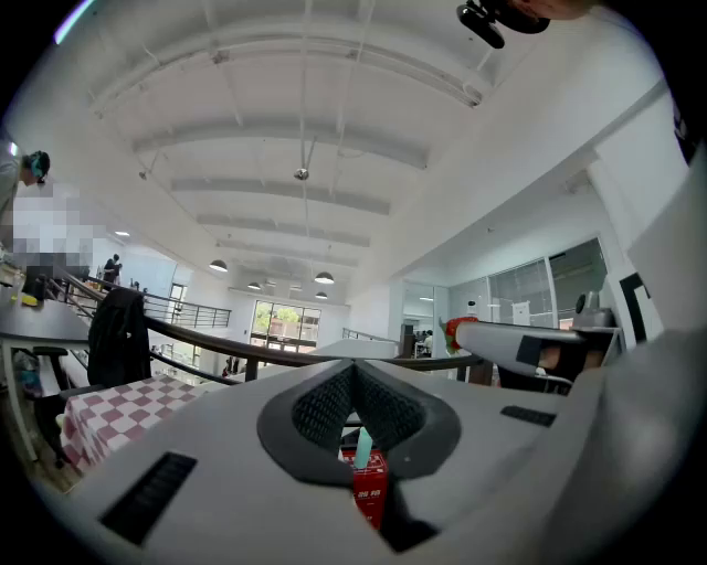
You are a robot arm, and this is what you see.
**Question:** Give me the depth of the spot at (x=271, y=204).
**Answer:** approx. 3.45 m

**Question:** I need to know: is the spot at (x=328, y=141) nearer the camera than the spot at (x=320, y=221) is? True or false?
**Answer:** true

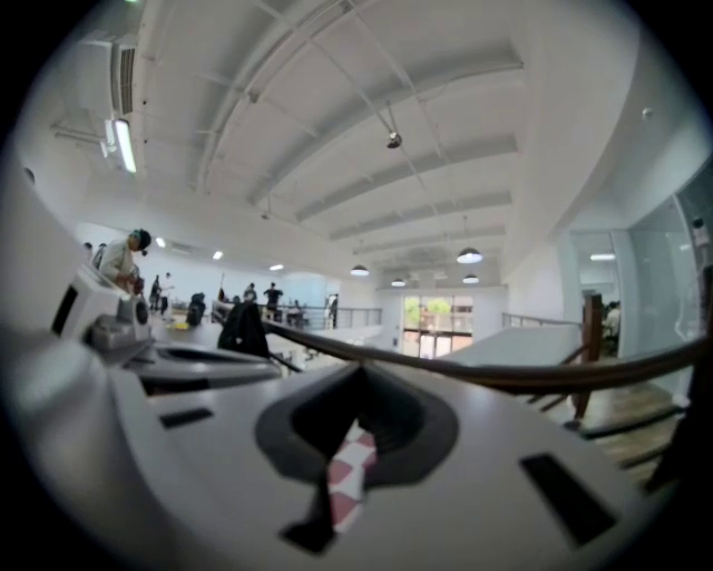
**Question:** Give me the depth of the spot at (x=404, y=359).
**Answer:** approx. 0.49 m

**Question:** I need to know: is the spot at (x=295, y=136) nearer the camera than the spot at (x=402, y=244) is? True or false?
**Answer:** true

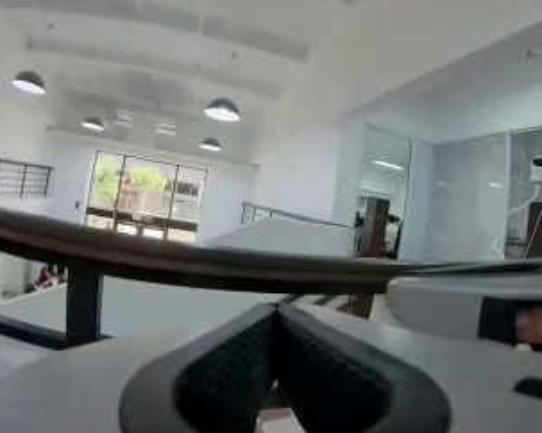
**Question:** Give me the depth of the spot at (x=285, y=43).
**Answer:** approx. 3.54 m

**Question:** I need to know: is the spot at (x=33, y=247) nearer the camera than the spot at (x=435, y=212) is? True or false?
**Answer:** true

